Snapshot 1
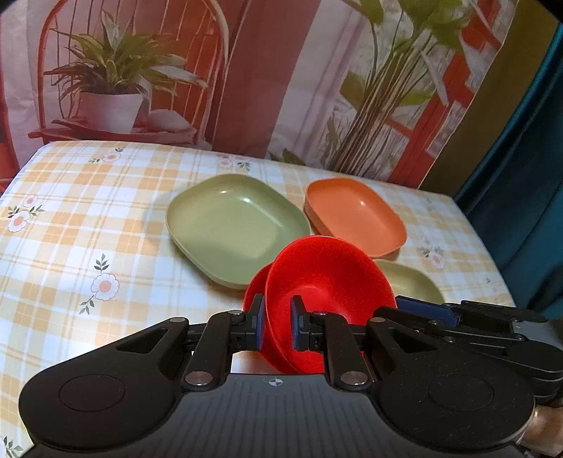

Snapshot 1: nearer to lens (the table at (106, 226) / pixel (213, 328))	pixel (213, 328)
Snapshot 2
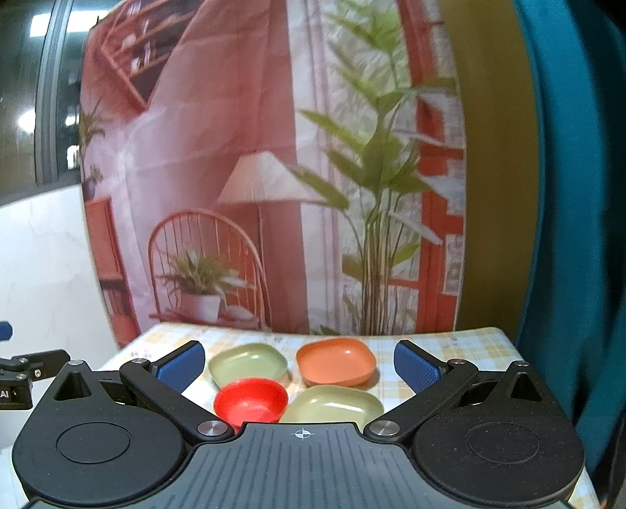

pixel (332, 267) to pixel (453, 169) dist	37.2 cm
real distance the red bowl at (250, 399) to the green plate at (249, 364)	12.6 cm
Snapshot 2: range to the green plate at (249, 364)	57.9 cm
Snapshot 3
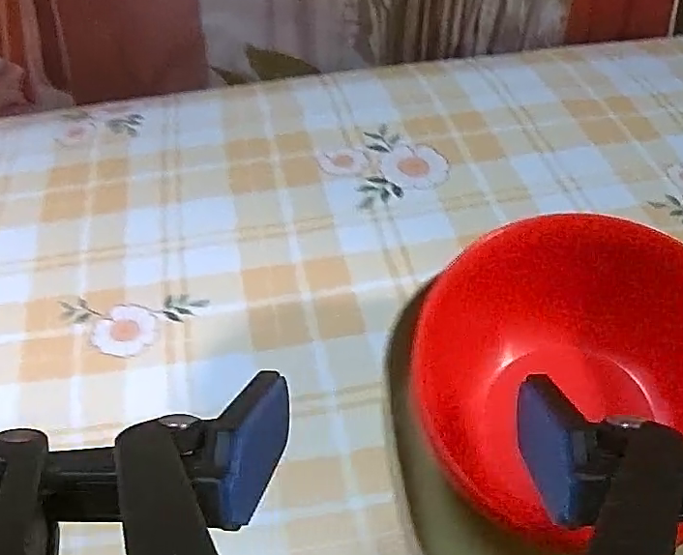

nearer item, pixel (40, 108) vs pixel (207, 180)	pixel (207, 180)
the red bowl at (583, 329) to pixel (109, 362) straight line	19.5 cm
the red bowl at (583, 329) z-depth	25.4 cm
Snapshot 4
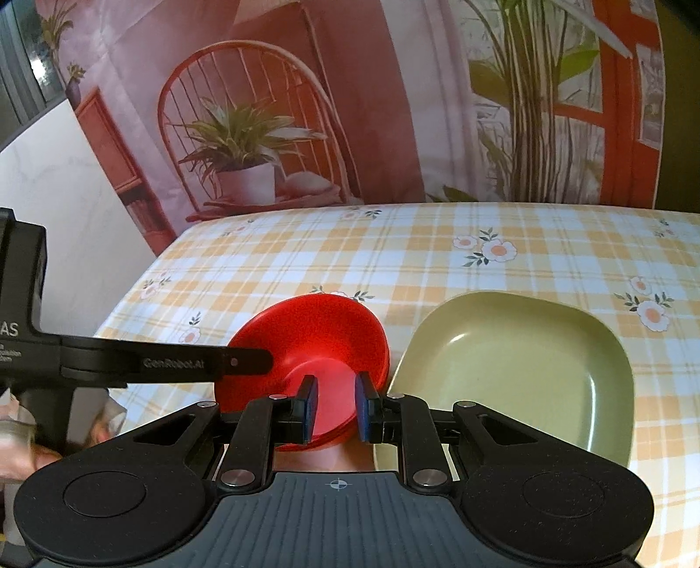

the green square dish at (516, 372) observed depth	20.1 cm
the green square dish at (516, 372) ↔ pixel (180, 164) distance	71.7 cm
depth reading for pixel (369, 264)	34.4 cm
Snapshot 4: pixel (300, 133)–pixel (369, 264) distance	28.6 cm
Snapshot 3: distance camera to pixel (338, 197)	37.5 cm
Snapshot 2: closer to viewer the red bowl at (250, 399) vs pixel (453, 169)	the red bowl at (250, 399)
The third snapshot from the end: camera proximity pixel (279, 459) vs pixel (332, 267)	pixel (279, 459)
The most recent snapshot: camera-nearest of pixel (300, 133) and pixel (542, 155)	pixel (542, 155)
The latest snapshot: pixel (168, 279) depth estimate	45.7 cm
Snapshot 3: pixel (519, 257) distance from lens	23.8 cm
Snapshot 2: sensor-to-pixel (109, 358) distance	111.6 cm
